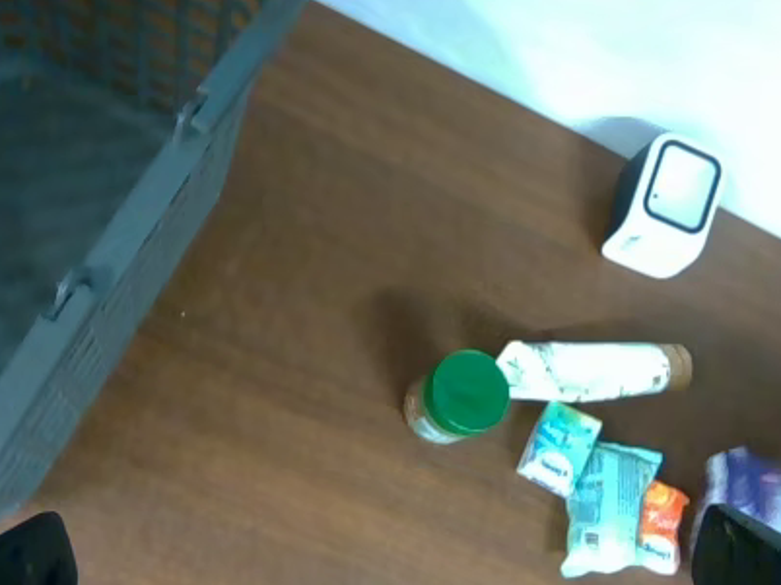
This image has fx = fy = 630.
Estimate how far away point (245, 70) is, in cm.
33.6
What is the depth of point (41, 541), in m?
0.089
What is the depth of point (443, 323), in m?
0.612
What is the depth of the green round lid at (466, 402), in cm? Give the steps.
Real span ≈ 6.7 cm
Edge pixels: (466, 350), (466, 434)
Span in the image = 434 - 350 = 84 px
Distance from the camera = focal length * real span / span in the image = 630 * 6.7 / 84 = 50.2 cm
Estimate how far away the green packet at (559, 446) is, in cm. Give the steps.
Real span ≈ 7.8 cm
Edge pixels: (541, 484), (578, 410)
Span in the image = sqrt((578 - 541)^2 + (484 - 410)^2) = 83 px
Distance from the camera = focal length * real span / span in the image = 630 * 7.8 / 83 = 59.2 cm
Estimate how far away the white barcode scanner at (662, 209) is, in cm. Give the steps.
Real span ≈ 14.4 cm
Edge pixels: (641, 273), (686, 138)
Span in the image = sqrt((686 - 641)^2 + (273 - 138)^2) = 142 px
Distance from the camera = focal length * real span / span in the image = 630 * 14.4 / 142 = 63.9 cm
